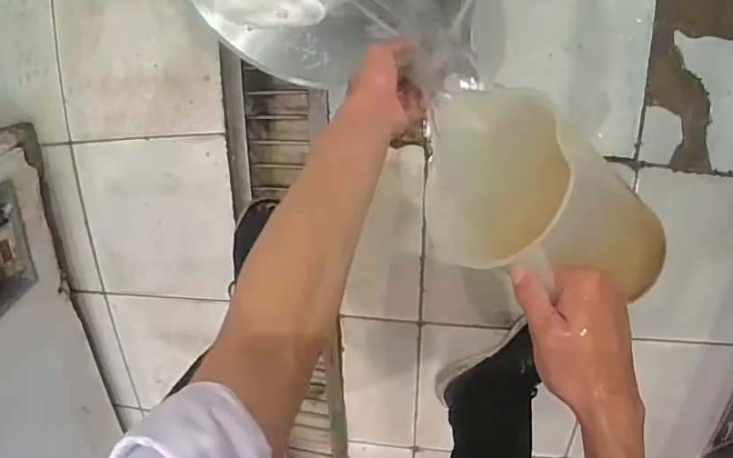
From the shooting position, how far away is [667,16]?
630mm

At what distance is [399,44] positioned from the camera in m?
0.57

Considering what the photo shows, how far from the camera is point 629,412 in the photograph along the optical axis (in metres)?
0.33

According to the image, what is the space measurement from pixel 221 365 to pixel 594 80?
23.78 inches

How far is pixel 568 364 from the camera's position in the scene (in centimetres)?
33.6

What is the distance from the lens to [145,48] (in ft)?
2.56

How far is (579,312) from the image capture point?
1.117ft

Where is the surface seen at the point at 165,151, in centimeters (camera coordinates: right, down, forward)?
(-32.1, -12.9, 85.5)

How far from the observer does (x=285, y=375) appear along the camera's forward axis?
34.8 cm

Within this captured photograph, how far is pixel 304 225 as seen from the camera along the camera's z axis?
403 mm

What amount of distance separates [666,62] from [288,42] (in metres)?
0.51

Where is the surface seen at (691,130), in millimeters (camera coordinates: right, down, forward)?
(456, -152, 690)

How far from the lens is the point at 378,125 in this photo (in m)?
0.52

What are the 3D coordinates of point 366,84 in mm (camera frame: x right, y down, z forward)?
(0, -142, 535)
